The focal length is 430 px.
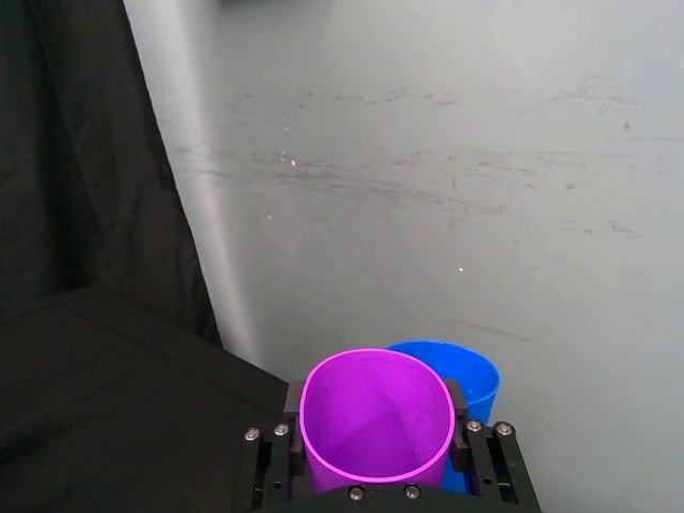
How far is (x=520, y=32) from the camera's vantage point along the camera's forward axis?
476 millimetres

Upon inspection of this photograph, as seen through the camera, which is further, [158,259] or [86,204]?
[158,259]

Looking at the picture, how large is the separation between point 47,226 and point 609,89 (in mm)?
846

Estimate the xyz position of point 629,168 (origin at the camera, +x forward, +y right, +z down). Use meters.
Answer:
(0.459, 0.314, -0.096)

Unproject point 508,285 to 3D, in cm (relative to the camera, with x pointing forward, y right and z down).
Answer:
(59.3, 23.4, 4.0)

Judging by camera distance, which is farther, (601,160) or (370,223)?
(370,223)

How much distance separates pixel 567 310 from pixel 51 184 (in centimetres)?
83.4

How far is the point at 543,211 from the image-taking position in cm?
52.9

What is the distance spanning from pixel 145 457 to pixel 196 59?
71.8 centimetres

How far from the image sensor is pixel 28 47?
0.657m

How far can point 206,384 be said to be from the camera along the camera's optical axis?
495mm

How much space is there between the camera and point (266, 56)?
712mm

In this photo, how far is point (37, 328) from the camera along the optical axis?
64.8cm

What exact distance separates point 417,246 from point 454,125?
191 mm

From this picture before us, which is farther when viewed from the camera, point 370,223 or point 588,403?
point 370,223

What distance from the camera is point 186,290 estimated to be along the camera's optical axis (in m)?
0.919

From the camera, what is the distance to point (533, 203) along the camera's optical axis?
0.533 metres

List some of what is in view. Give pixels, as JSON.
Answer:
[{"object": "blue cup", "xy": [474, 376]}, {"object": "purple cup", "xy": [375, 425]}]
